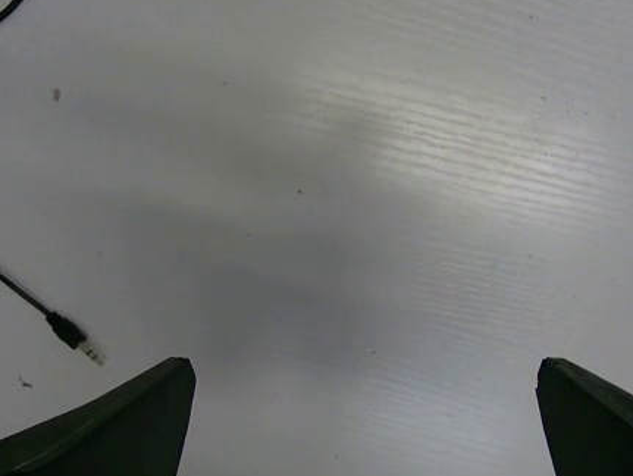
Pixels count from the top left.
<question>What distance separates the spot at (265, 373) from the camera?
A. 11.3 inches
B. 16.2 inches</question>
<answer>A. 11.3 inches</answer>
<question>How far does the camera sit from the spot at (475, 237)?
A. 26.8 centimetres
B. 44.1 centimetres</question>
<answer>A. 26.8 centimetres</answer>
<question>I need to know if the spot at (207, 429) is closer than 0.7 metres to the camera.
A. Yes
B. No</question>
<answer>A. Yes</answer>
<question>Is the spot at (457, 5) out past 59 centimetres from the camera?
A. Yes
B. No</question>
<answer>B. No</answer>
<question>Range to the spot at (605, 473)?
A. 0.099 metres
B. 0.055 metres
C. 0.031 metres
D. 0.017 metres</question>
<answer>A. 0.099 metres</answer>
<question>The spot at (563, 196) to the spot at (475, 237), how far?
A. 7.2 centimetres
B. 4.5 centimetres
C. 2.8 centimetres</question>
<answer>B. 4.5 centimetres</answer>
